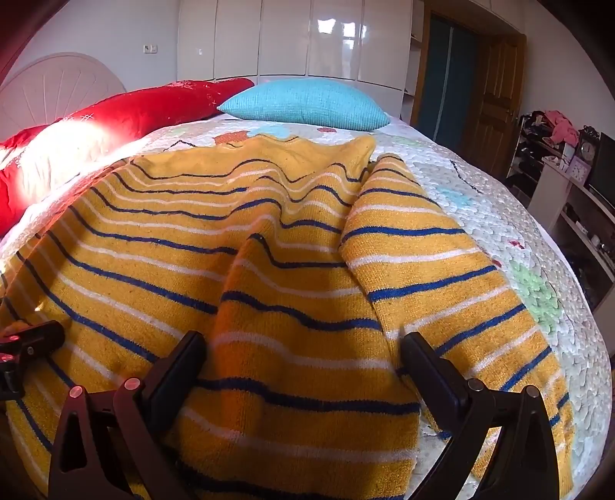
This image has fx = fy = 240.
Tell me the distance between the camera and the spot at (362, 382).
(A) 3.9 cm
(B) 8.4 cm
B
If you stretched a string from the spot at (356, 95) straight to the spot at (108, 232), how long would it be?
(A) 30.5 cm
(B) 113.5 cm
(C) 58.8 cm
C
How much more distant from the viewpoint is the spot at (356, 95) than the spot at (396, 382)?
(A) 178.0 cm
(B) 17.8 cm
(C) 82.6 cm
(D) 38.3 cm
D
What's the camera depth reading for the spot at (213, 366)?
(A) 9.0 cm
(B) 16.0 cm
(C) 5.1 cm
A
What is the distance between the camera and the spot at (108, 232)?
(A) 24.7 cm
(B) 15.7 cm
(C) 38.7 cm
B
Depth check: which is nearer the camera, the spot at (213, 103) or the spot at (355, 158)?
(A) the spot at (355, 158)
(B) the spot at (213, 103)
A
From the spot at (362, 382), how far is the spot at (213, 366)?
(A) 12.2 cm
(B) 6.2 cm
B
